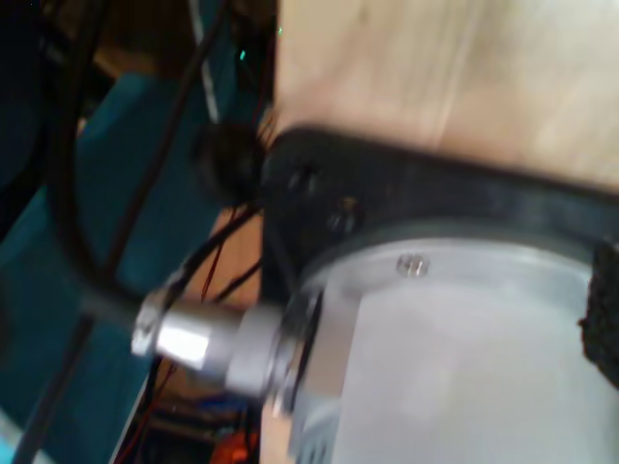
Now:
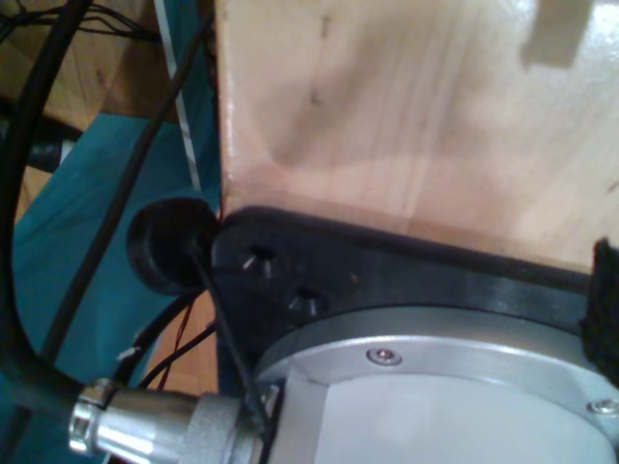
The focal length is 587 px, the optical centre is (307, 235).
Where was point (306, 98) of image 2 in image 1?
[355, 15]
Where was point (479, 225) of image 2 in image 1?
[503, 139]
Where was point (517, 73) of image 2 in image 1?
out of view
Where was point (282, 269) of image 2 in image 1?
[325, 183]
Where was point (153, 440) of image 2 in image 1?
[208, 338]
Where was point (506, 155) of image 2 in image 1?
[529, 69]
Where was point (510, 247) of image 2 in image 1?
[530, 160]
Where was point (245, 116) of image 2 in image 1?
[298, 36]
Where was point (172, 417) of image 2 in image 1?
[225, 319]
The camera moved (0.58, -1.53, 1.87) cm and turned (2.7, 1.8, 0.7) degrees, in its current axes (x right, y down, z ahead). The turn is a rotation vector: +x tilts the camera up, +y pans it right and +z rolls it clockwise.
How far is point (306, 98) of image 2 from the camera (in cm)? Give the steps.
Match in image 1: (355, 15)
Lens distortion: small
Without the rotation = (355, 15) rotated by (-2.7, -1.8, -0.7) degrees = (333, 46)
Disparity in y = 46 − 98 = -52 px
Pixels from centre = 46 − 235 = -189 px
Depth = (focal length × move down − pixels from centre × move ahead) ÷ disparity = (587 × (-1.53) − (-189) × 1.87) ÷ (-52) = (-898.11 − (-353.43)) ÷ (-52) = -544.68 ÷ (-52) = 10.5 cm
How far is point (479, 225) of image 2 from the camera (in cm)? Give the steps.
Match in image 1: (503, 139)
Lens distortion: small
Without the rotation = (503, 139) rotated by (-2.7, -1.8, -0.7) degrees = (480, 166)
Disparity in y = 166 − 225 = -59 px
Pixels from centre = 166 − 235 = -69 px
Depth = (focal length × move down − pixels from centre × move ahead) ÷ disparity = (587 × (-1.53) − (-69) × 1.87) ÷ (-59) = (-898.11 − (-129.03)) ÷ (-59) = -769.08 ÷ (-59) = 13.0 cm
